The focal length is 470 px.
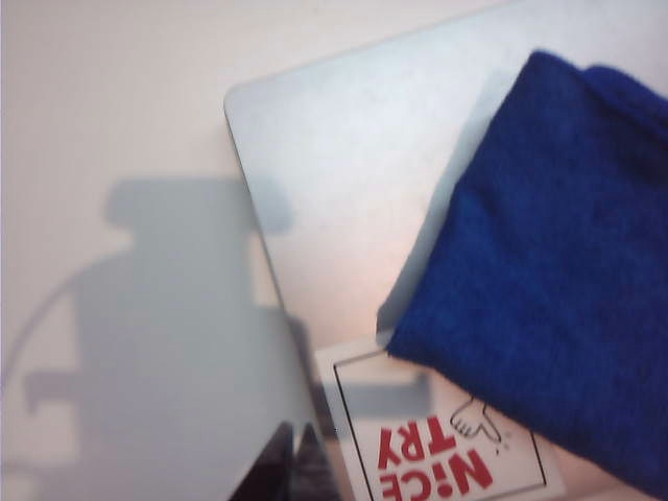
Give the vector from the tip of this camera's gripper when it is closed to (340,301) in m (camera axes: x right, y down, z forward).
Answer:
(0.008, -0.015, 0.120)

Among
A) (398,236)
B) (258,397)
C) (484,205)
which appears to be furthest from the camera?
(258,397)

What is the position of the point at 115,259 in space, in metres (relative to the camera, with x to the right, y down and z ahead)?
(-0.115, 0.004, 0.241)

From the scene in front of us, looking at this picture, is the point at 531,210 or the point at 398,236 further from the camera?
the point at 398,236

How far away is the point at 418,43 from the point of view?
21.8cm

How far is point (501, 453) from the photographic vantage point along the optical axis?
21.0 centimetres

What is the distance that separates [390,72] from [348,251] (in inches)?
3.31

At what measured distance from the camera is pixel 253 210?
0.239 m

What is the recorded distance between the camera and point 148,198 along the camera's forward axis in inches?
9.52

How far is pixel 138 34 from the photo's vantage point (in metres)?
0.246

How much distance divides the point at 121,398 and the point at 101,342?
2.9cm

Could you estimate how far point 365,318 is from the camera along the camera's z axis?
21.4 centimetres

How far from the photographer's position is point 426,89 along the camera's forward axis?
217 millimetres

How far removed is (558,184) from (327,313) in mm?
111

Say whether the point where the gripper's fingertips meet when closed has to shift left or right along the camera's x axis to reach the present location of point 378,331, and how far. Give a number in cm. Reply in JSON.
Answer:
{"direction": "right", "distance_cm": 2.5}

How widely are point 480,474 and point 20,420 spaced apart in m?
0.226

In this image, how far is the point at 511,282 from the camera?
19.0 cm

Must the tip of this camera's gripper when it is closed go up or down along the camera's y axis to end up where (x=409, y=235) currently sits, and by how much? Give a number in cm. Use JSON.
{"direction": "up", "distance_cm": 4.5}

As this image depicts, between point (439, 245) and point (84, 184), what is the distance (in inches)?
7.18

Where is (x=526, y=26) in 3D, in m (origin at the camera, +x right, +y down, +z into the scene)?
(0.083, -0.102, 0.216)

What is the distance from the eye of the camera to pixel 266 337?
236 millimetres

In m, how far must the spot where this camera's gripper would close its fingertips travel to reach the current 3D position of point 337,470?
0.133

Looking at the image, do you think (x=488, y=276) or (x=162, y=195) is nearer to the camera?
(x=488, y=276)

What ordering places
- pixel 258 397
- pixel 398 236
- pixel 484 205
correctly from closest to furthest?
pixel 484 205 < pixel 398 236 < pixel 258 397

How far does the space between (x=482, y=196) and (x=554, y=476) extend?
0.128 metres

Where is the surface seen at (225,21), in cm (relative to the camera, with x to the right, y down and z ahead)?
(-6.0, -11.8, 24.4)
